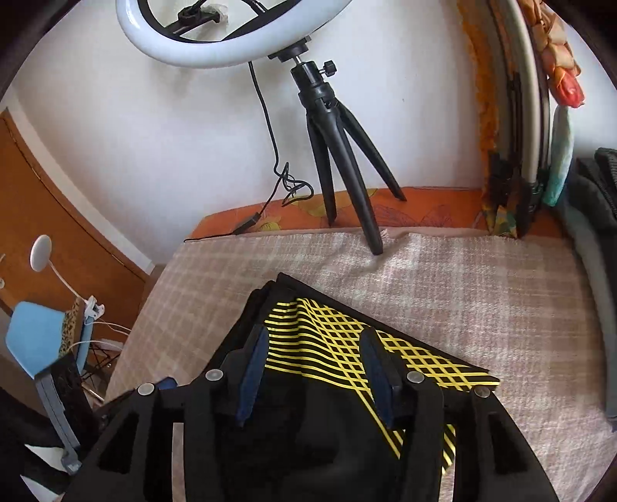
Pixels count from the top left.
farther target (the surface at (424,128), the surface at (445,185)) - the surface at (445,185)
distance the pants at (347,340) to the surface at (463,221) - 0.187 meters
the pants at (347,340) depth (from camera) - 0.195 meters
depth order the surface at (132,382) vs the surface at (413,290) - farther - the surface at (132,382)
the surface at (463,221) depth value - 0.229 meters
